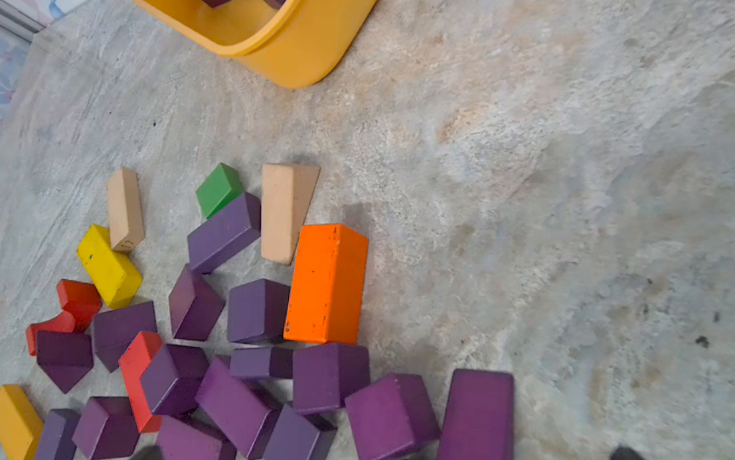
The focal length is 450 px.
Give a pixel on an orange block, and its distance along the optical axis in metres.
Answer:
(326,284), 0.257 metres

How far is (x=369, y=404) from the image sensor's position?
8.79 inches

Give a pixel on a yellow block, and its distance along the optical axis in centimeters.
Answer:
(107,268), 41.5 centimeters

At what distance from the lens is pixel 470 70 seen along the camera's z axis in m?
0.28

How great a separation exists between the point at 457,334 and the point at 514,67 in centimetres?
15.0

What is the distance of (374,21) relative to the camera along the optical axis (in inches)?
13.24

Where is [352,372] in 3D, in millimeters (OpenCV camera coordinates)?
(-7, 72, 248)

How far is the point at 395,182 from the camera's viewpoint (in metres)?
0.29

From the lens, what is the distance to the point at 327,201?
1.030 ft

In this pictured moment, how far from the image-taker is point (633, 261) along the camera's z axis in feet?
0.66

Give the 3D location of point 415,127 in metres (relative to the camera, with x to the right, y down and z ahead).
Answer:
(0.032, -0.063, 0.289)

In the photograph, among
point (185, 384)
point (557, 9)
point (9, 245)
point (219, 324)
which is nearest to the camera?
point (557, 9)

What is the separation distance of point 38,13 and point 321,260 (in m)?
0.74

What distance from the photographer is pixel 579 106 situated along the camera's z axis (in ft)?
0.76

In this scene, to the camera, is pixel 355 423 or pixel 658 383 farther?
pixel 355 423

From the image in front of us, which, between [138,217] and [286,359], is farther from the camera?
[138,217]

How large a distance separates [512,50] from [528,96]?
32 millimetres

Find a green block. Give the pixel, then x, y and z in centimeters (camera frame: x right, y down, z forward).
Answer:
[217, 188], at (-11.5, -3.1, 35.7)

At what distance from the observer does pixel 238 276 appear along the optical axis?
1.119 ft

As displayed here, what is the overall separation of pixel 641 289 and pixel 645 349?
0.081ft
